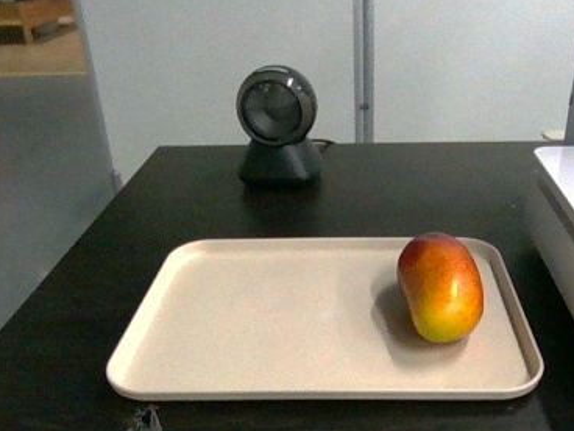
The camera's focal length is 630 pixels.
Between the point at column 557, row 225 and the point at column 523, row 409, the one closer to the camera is the point at column 523, row 409.
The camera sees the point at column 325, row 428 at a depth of thirty-nine centimetres.
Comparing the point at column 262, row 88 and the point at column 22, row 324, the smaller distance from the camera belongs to the point at column 22, row 324.
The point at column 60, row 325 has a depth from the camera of fifty-two centimetres.
